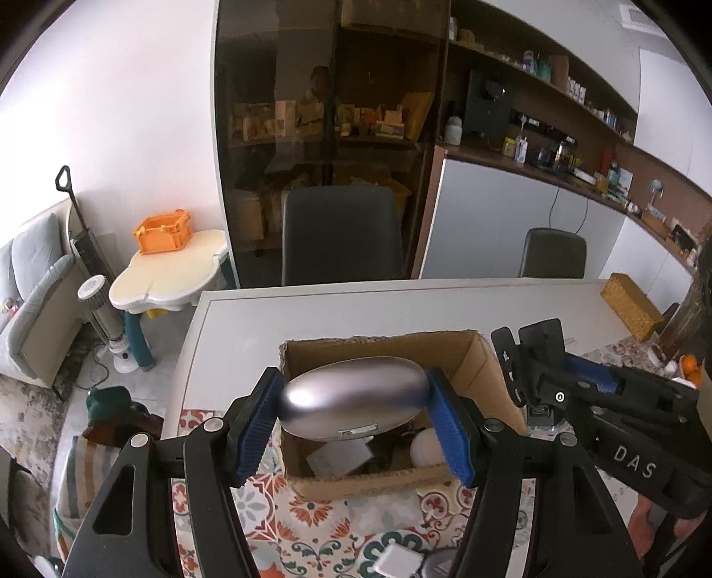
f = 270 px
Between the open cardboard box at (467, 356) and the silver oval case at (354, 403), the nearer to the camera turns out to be the silver oval case.
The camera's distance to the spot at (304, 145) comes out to 94 cm.
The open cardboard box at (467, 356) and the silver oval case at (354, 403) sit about 28 cm from each other.
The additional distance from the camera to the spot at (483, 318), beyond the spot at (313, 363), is 25 cm.
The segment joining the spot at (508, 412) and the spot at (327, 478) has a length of 20 cm.
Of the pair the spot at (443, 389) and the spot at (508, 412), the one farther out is the spot at (508, 412).
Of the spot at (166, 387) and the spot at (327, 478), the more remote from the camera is the spot at (166, 387).
